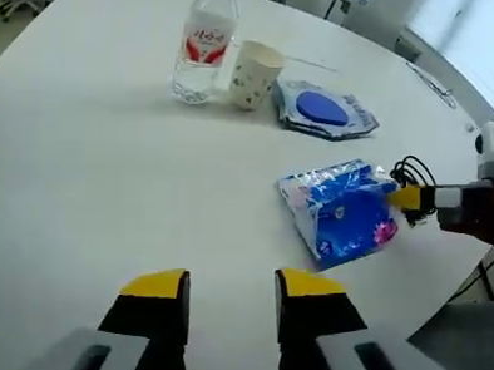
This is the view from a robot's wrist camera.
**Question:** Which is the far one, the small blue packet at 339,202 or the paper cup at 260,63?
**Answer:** the paper cup

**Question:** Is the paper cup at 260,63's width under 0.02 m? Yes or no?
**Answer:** no

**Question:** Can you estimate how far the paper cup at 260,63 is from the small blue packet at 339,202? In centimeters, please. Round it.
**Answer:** about 19 cm

